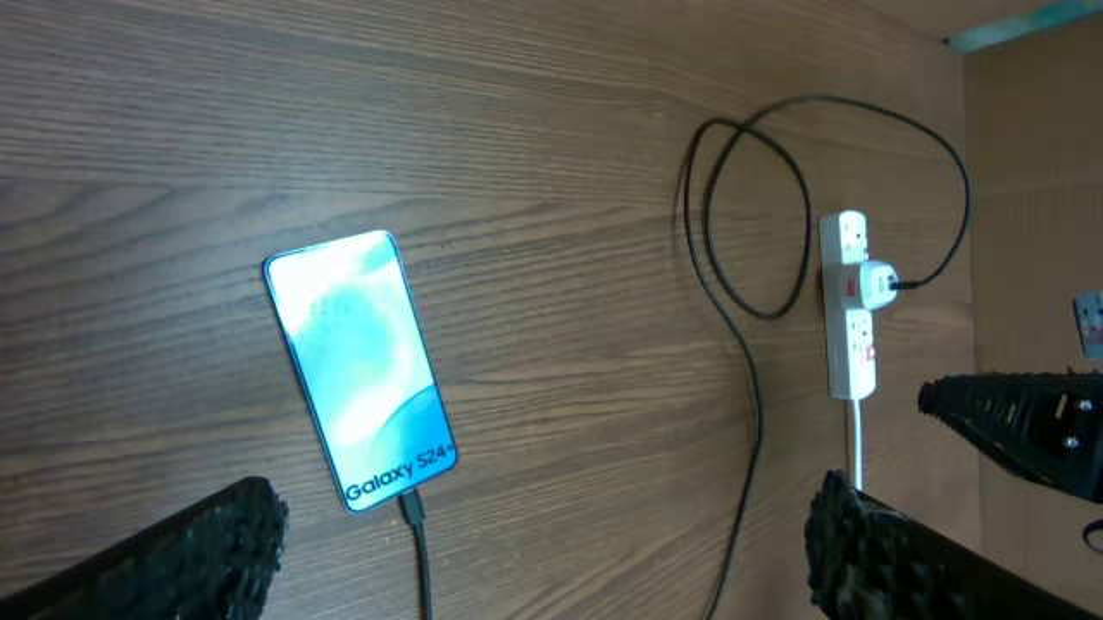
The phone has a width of 7.3 centimeters.
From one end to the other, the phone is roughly 15.6 centimeters.
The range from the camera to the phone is 32.4 centimeters.
